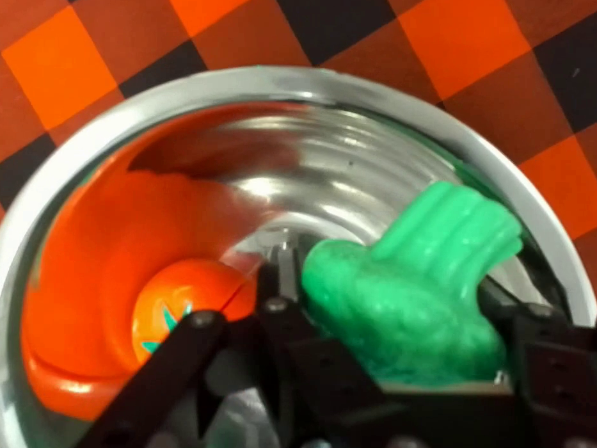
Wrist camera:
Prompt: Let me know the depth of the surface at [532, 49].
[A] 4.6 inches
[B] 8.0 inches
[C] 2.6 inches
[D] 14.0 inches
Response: [B]

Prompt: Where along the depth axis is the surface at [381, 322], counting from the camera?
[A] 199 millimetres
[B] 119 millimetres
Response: [B]

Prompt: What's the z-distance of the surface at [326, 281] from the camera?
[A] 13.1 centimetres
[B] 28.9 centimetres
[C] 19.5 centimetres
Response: [A]

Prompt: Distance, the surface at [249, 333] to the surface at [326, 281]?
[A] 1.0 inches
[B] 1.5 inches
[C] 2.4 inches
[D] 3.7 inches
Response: [A]

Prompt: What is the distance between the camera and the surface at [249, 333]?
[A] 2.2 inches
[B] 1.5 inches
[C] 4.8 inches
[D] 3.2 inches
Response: [C]

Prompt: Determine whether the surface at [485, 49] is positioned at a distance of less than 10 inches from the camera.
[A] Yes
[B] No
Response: [A]

